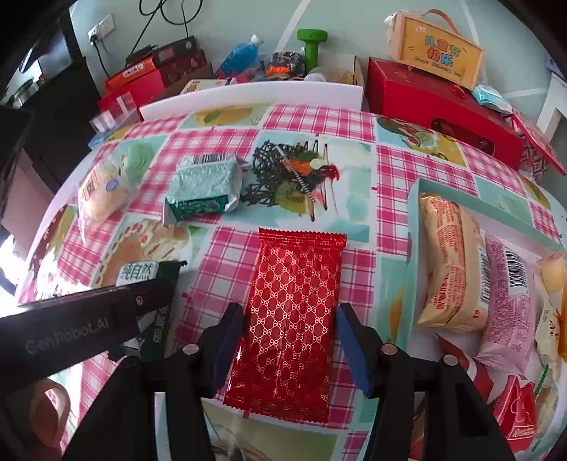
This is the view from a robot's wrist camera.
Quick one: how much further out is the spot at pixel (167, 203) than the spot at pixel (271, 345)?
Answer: Looks like 4.7 centimeters.
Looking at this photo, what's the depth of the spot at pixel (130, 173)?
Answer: Approximately 21.9 centimeters.
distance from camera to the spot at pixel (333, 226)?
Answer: Close to 16.7 centimeters.
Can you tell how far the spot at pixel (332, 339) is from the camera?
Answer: That's 11.6 centimeters.
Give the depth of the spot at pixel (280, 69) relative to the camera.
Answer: 37.3 centimeters from the camera.
